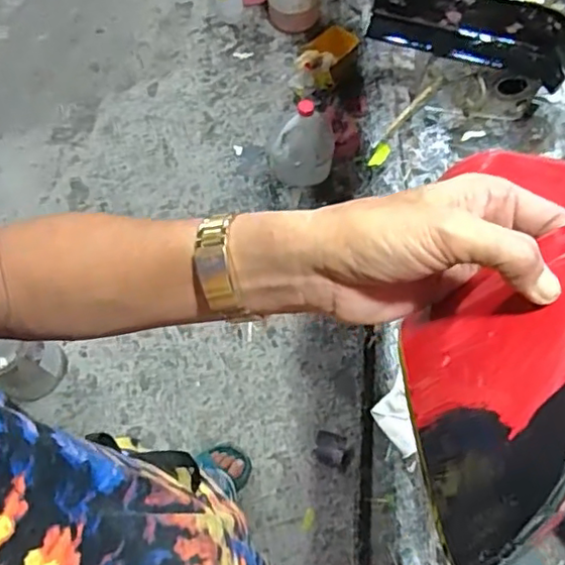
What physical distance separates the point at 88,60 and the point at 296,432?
4.160 feet

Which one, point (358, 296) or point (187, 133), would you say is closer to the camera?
point (358, 296)

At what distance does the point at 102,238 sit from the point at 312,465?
1.13 metres

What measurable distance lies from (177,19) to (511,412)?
75.04 inches

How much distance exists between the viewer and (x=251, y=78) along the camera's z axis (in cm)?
185.2

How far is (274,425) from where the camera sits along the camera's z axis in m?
1.44

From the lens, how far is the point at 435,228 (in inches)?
10.51

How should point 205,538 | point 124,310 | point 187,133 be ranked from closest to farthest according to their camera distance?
point 124,310
point 205,538
point 187,133

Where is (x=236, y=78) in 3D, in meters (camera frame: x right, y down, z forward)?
(-0.135, -0.604, 1.857)

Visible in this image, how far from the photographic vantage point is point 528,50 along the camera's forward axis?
2.591ft

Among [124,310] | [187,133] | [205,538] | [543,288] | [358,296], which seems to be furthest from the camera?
[187,133]

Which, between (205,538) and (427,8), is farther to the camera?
(427,8)

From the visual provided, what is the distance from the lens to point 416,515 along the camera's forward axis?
0.67 meters

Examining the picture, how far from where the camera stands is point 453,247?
26.6cm

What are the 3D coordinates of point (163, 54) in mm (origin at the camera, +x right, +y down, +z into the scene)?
(-359, -690, 1907)

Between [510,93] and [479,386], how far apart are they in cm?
66.7

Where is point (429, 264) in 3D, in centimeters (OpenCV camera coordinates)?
(6.4, -0.8, 27.2)

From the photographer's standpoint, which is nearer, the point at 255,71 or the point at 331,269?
the point at 331,269

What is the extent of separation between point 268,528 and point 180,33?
1.44 meters

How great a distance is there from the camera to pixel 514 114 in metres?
0.88

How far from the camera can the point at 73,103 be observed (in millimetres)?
1815

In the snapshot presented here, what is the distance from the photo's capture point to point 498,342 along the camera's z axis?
28.9 centimetres

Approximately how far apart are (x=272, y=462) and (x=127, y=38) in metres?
1.33
